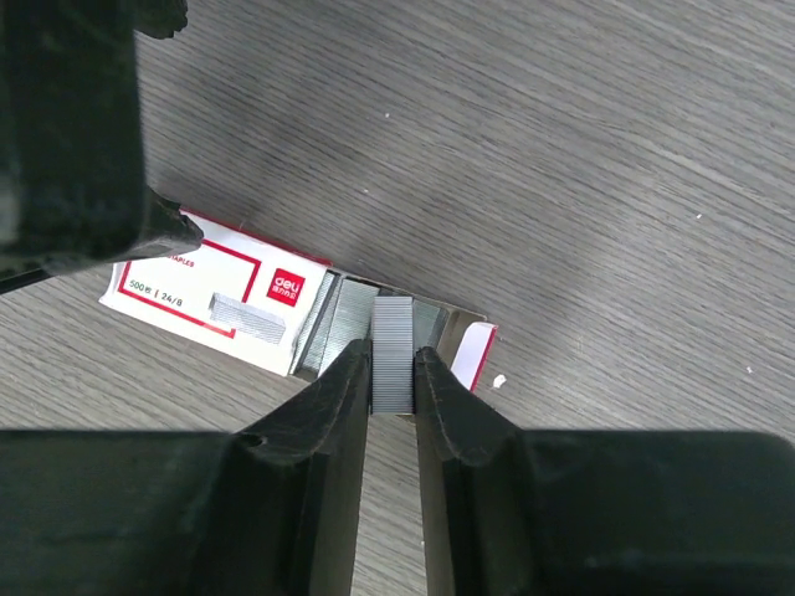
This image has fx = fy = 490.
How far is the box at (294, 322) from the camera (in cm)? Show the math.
Physical size ≈ 3.9 cm
Edge pixels: (277, 372), (318, 258)
Size in the image = √((318 − 277)² + (372 − 258)²) = 121 px
Distance from the camera = focal length × physical size / size in the image = 490 × 3.9 / 121 = 15.8 cm
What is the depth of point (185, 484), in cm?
3.4
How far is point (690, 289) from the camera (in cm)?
15.8
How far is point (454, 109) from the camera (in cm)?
15.9
